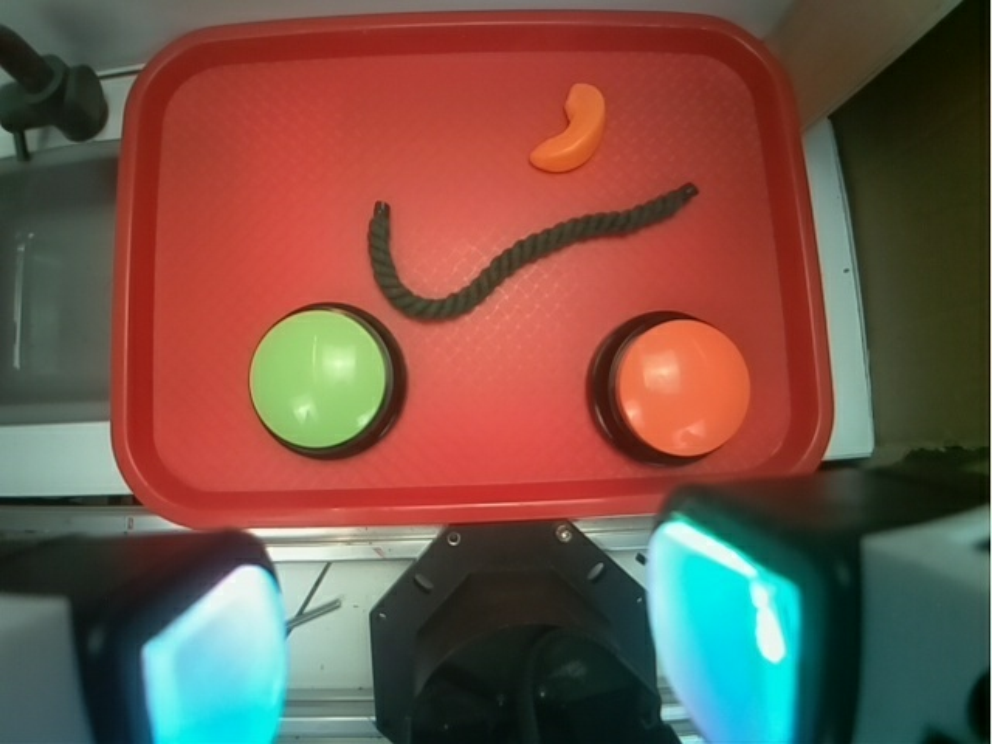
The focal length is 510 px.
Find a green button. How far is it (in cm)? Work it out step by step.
Location: (321, 380)
Edges: (270, 330), (366, 427)
Span in the image = √((366 - 270)² + (427 - 330)²) = 136 px
Physical span ≈ 6.9 cm
Distance = focal length × physical span / span in the image = 510 × 6.9 / 136 = 25.9 cm
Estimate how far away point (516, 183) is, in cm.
30.8
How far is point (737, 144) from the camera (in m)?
0.313
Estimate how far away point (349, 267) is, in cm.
30.3
